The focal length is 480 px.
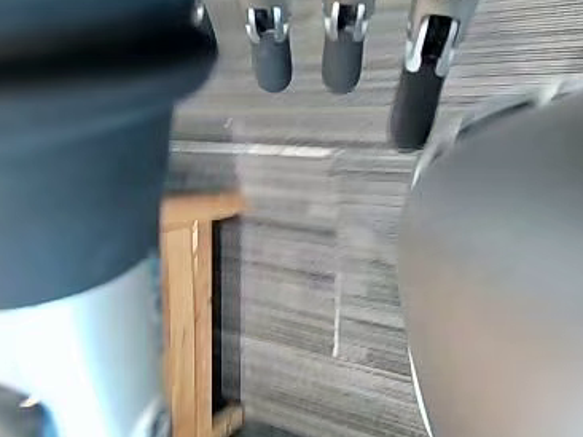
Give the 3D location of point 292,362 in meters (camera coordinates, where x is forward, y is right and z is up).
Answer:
(0.742, 0.002, -0.219)

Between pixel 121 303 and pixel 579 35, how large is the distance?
59.4 cm

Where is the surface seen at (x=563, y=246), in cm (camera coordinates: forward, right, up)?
(9.1, 5.3, -0.5)

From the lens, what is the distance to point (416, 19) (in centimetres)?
11.9

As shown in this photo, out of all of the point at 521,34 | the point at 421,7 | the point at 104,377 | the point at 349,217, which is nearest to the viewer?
the point at 104,377

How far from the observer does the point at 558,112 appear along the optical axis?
0.124 meters

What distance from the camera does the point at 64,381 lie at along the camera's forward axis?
7.4cm

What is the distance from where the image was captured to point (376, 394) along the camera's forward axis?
68.3cm

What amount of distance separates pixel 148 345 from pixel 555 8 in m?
0.596

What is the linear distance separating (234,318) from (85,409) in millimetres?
718

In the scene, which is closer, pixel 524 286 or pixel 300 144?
pixel 524 286

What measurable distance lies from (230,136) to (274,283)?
237 millimetres

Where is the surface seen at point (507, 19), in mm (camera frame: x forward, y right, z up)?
(541, 250, 230)

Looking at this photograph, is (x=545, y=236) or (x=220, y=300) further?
(x=220, y=300)

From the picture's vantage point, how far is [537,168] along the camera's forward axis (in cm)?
10.8

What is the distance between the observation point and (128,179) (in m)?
0.062

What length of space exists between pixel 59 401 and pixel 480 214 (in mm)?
93

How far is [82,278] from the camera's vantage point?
6.6cm

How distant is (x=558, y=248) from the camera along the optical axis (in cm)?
9.2

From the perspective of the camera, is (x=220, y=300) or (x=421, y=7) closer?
(x=421, y=7)

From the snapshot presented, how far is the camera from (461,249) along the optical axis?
0.367 ft

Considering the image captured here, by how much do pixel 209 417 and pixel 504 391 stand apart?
29.52 inches

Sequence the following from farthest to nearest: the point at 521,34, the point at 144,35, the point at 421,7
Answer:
the point at 521,34 > the point at 421,7 > the point at 144,35
